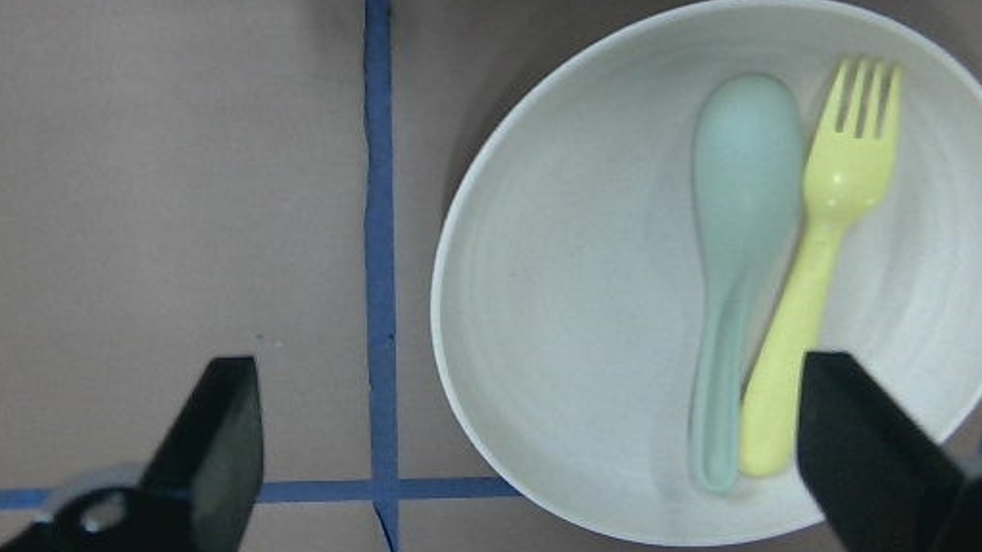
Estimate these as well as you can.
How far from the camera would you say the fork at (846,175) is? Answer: ~28.4 cm.
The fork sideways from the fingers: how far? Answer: 10.7 cm to the right.
